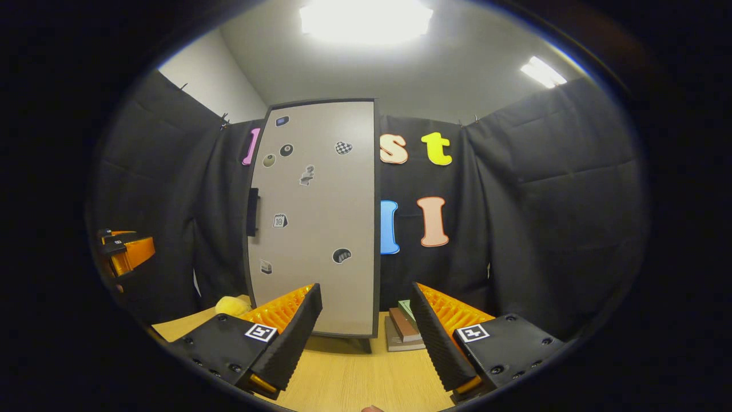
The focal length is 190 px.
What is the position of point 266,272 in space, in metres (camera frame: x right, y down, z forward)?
(-0.279, 0.194, 0.428)

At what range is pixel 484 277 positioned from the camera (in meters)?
0.739

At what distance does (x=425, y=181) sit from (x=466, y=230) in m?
0.418

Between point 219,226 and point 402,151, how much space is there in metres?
1.334

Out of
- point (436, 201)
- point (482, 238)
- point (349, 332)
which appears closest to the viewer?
point (349, 332)

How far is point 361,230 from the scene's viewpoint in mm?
441

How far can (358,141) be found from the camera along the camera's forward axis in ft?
1.538

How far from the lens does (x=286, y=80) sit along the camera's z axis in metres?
1.753

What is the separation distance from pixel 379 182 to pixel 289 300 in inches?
15.05

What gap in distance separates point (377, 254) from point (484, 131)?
3.209ft

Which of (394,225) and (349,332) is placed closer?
(349,332)

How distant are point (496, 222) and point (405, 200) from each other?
1.764ft

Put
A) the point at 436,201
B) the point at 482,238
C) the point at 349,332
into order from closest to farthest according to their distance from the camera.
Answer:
1. the point at 349,332
2. the point at 482,238
3. the point at 436,201

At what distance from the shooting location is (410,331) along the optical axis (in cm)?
48.9

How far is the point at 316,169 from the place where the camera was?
46.2 cm

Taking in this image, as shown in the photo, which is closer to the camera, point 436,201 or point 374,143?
point 374,143

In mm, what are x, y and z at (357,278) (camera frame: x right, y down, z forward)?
(-24, 194, 427)

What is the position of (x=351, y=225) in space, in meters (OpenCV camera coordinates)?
(-0.039, 0.041, 0.443)

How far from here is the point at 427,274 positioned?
995 mm

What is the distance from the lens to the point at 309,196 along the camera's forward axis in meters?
0.454

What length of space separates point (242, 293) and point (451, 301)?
1.314 meters

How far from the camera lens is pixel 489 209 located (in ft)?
2.518

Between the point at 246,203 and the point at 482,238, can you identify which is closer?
the point at 246,203
